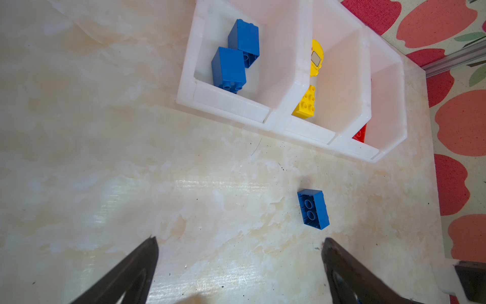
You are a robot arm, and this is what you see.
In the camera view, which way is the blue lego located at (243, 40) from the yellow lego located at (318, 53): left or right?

left

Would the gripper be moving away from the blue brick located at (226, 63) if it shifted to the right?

yes

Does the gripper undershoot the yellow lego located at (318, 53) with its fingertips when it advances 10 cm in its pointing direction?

yes

